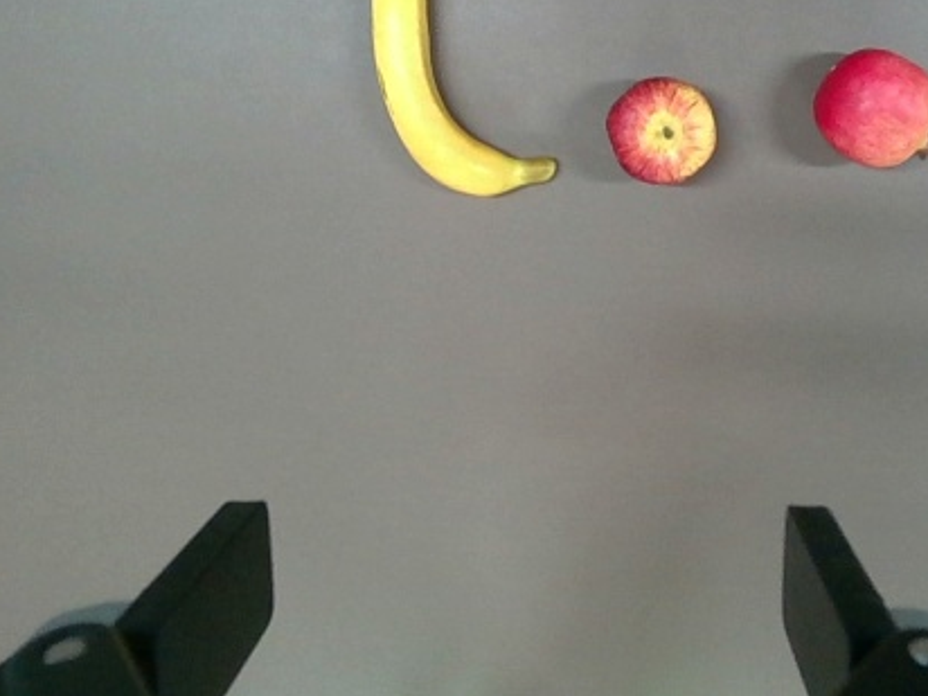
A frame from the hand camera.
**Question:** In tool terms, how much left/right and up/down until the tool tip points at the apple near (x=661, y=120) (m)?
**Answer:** right: 0.061; up: 0.092

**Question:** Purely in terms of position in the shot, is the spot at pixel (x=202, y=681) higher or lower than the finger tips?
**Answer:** Lower

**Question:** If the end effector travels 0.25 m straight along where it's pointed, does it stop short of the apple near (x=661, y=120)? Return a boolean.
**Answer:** True

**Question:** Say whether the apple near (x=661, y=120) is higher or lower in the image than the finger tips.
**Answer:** Higher

